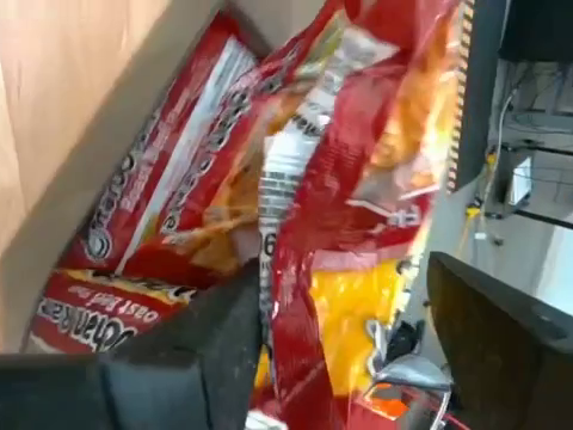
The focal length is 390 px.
Along the gripper frame's vertical axis, how far is the crumpled red packet at <330, 179> from where the gripper points in centimeters? Round it.

3 cm up

